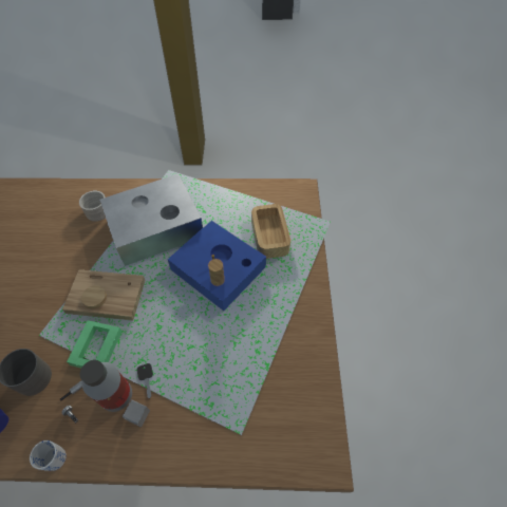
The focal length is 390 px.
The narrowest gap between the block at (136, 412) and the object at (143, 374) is 1.4 cm.
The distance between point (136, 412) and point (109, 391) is 6.0 cm.
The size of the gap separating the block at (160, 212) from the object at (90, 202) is 0.9 cm.
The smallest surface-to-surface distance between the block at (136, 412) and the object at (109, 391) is 1.0 cm.
